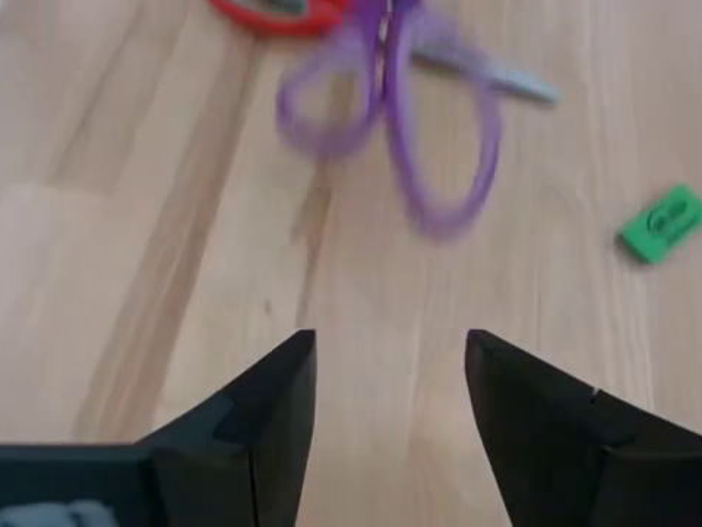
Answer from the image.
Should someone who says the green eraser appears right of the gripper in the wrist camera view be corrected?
no
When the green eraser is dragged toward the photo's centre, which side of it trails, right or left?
right
